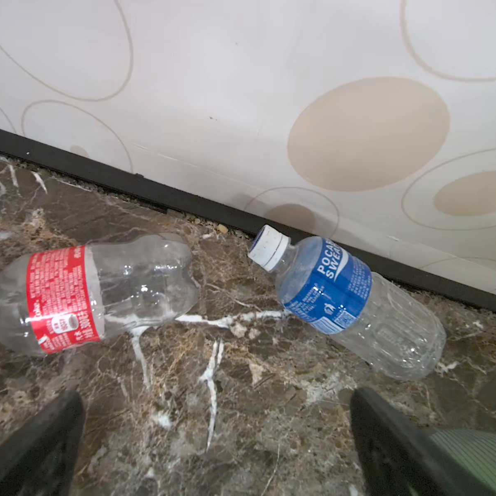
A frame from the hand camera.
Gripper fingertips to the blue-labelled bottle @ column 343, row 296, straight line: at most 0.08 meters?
No.
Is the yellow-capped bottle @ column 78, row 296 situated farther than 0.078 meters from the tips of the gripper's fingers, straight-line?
Yes.
